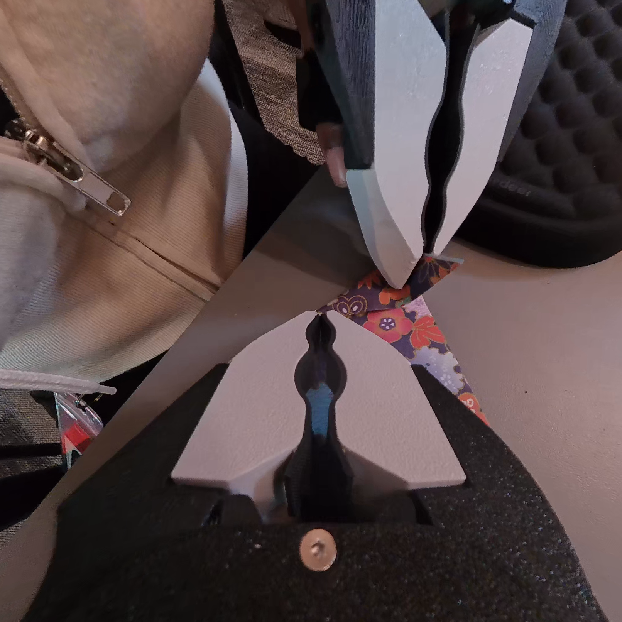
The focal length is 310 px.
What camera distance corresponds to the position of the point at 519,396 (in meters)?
0.122

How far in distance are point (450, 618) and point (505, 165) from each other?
16.0 centimetres

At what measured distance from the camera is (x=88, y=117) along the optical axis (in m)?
0.100

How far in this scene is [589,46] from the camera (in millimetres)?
152

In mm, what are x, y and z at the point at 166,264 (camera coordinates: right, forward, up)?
(-83, 185, 25)

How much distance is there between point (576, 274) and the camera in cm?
13.5

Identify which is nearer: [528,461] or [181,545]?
[181,545]

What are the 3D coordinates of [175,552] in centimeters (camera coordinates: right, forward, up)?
(-2.1, 4.7, -3.9)

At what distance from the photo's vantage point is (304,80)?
0.121 meters

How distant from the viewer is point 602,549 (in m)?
0.100

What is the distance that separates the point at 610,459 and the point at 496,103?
13.8cm

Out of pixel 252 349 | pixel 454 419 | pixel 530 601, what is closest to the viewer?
pixel 530 601

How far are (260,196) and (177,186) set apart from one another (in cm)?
8.3

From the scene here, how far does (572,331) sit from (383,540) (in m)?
0.130

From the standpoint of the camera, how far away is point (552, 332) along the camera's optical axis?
12.9 cm

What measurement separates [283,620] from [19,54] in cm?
12.8

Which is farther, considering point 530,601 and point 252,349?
point 252,349

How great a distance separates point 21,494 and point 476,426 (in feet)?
1.400

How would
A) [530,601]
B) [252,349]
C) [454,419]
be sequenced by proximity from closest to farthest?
[530,601] < [454,419] < [252,349]

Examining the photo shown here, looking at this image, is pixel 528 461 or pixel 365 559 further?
pixel 528 461

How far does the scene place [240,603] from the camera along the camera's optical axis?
0.135ft

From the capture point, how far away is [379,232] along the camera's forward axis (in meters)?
0.121

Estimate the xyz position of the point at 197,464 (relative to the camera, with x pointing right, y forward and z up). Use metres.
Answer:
(-0.024, 0.065, -0.033)
